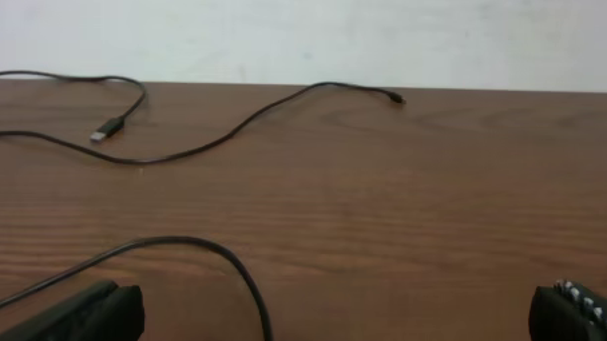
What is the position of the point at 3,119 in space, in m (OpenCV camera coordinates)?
(-0.334, -0.057, 0.509)

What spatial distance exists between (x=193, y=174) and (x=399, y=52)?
1.082 feet

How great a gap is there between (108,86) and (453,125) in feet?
1.485

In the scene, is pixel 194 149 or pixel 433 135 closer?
pixel 194 149

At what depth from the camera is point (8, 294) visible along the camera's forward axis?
30.8 centimetres

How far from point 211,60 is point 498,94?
408 mm

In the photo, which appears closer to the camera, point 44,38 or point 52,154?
point 52,154

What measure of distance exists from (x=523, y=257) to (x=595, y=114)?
0.349m

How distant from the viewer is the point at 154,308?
0.299 m

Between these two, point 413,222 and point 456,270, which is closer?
point 456,270

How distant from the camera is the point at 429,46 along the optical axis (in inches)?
22.85

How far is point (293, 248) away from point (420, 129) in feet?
0.820

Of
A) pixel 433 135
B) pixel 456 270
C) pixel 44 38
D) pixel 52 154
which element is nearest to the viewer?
pixel 456 270

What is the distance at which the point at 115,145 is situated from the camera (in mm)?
471

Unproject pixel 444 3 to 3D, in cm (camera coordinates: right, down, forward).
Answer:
(18.6, -22.1, 55.1)

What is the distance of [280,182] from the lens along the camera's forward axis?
1.377ft

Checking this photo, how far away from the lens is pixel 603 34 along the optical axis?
1.881 feet

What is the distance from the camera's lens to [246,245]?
0.348 metres

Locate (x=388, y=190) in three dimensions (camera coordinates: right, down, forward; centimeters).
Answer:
(8.2, 1.9, 41.2)

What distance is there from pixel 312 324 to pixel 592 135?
443mm

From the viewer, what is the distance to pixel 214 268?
32.8cm

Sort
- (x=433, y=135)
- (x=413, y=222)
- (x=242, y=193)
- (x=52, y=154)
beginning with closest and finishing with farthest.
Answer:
1. (x=413, y=222)
2. (x=242, y=193)
3. (x=52, y=154)
4. (x=433, y=135)

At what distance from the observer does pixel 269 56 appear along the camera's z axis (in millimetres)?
588
